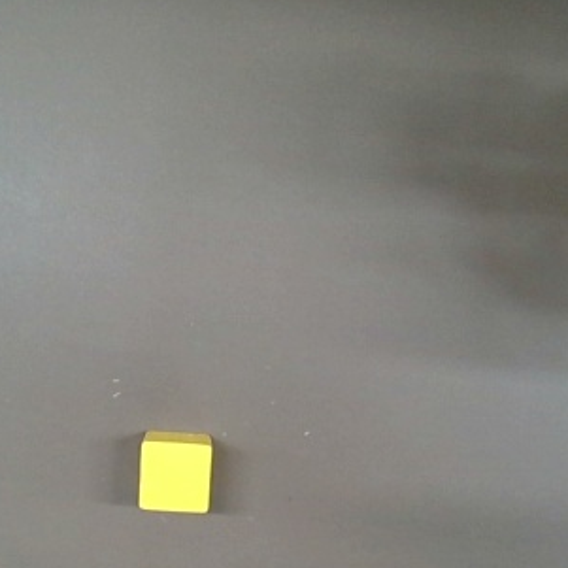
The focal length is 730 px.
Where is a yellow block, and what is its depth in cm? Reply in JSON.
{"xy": [174, 461], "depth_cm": 51.8}
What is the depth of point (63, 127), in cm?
53.7
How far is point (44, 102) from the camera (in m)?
0.54
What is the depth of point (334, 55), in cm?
53.0
